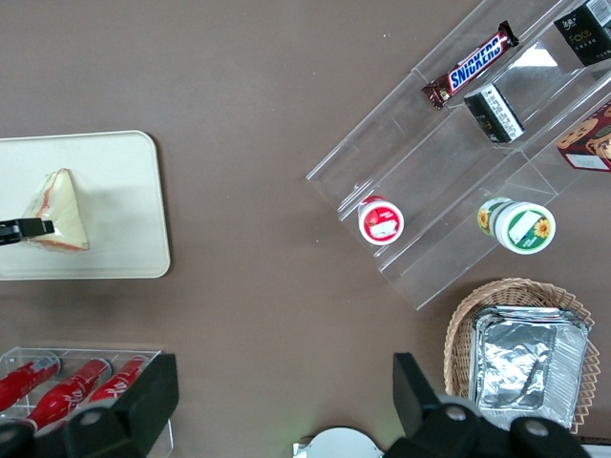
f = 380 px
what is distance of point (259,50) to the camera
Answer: About 57.2 centimeters.
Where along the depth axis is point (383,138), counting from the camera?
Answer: 58.6 centimeters, roughly.
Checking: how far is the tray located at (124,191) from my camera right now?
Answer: Around 63.8 centimeters.
